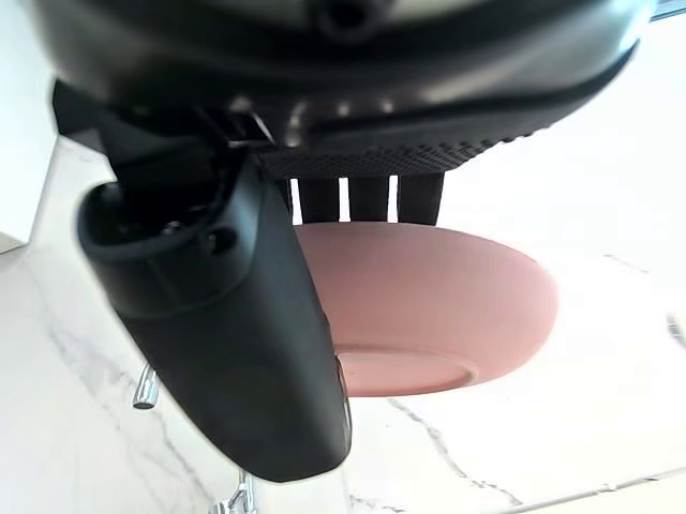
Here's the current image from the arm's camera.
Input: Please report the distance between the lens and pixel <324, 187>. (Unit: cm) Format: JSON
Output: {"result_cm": 10.9}
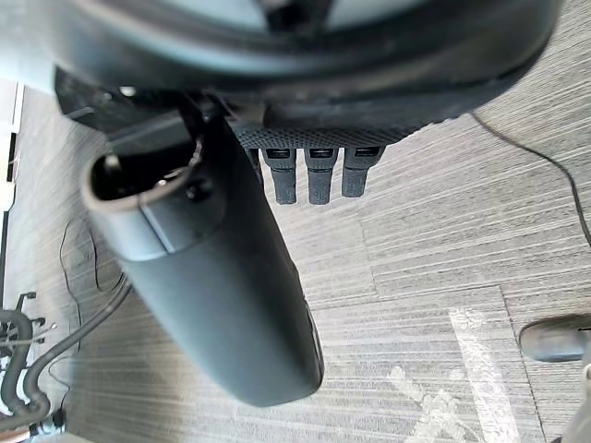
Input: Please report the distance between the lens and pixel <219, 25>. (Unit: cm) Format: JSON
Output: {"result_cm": 4.0}
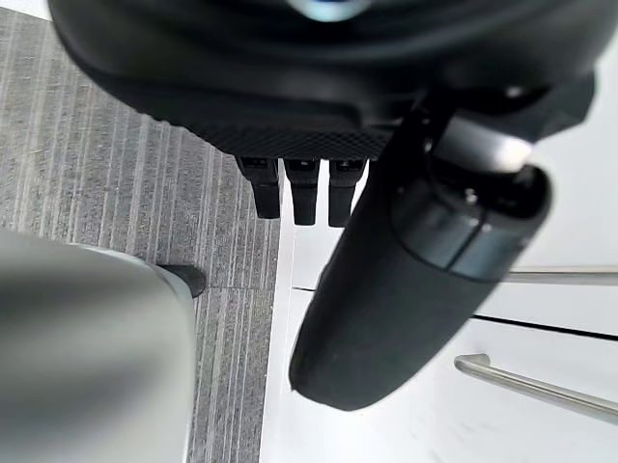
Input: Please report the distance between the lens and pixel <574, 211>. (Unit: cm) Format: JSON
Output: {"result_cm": 16.6}
